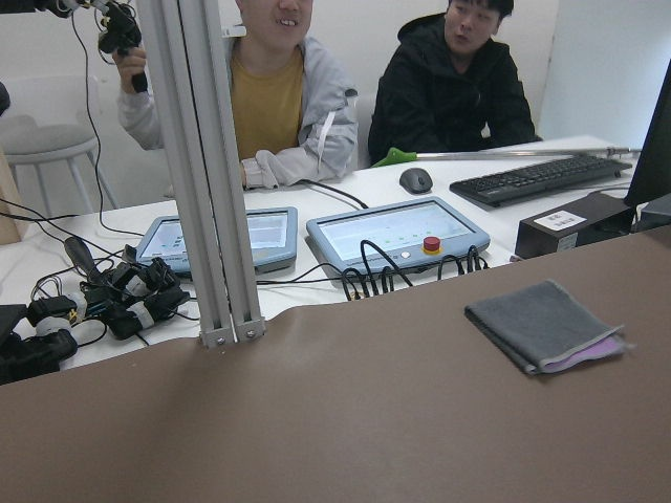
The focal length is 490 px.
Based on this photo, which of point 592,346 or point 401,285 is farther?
point 401,285

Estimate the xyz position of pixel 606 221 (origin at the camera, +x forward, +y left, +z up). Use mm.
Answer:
(862, -479, 58)

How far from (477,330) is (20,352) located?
1.712 ft

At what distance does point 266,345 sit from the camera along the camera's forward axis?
0.53 m

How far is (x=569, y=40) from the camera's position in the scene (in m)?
1.88

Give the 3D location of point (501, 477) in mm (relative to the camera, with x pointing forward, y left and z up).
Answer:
(388, -132, -178)

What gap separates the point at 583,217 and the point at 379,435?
0.63 m

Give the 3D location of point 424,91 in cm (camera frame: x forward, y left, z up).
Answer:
(160.6, -29.0, 53.6)

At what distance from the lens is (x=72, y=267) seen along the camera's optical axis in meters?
0.92

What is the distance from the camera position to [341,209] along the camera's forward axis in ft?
3.58

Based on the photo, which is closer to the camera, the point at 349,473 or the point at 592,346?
the point at 349,473

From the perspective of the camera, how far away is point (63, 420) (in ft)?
1.49

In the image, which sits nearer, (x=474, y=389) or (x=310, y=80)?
(x=474, y=389)

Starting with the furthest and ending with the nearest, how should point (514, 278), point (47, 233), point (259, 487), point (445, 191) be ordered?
point (445, 191)
point (47, 233)
point (514, 278)
point (259, 487)

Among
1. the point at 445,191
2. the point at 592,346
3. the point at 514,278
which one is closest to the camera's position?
the point at 592,346

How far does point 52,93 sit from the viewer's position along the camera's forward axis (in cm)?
199.9

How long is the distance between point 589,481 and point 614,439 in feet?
0.18

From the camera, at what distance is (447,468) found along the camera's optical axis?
39.6 cm

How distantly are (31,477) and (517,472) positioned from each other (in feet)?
1.31

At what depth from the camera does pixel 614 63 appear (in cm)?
170.1

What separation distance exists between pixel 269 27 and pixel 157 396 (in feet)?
3.04

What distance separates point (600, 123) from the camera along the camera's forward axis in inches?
70.56

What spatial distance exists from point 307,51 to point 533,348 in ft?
3.44
